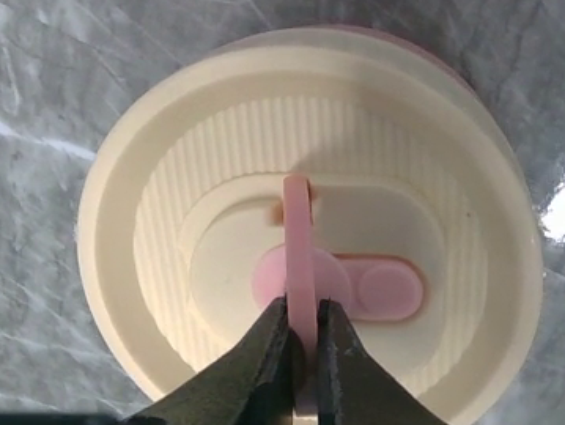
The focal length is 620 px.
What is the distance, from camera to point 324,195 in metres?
0.146

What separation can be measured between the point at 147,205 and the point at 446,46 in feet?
0.325

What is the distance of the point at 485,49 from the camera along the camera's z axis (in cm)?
18.2

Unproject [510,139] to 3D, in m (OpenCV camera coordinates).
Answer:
(0.072, -0.023, 0.189)

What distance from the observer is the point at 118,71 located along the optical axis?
21.2 cm

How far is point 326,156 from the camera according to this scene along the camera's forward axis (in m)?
0.143

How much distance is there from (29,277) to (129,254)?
10.4 cm

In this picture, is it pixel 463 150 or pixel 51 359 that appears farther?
pixel 51 359

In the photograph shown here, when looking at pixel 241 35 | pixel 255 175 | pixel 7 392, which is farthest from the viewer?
pixel 7 392

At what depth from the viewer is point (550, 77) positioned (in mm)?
180

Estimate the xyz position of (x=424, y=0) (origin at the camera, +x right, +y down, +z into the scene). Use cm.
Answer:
(4.2, -6.2, 18.1)

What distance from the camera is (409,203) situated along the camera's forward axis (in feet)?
0.464

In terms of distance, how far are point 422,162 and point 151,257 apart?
7.6cm

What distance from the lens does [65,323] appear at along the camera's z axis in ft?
0.842

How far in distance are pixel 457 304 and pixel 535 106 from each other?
74 mm

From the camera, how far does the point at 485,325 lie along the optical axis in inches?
5.84

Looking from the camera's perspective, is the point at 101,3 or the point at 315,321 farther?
the point at 101,3

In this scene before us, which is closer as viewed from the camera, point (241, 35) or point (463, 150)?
point (463, 150)

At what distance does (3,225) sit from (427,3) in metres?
0.176

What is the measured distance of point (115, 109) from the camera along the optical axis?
21.7 centimetres

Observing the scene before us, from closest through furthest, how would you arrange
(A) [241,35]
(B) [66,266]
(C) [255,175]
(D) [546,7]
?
(C) [255,175]
(D) [546,7]
(A) [241,35]
(B) [66,266]

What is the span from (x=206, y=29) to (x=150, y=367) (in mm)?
105

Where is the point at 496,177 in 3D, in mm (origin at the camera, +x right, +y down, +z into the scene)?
(47, -8, 132)
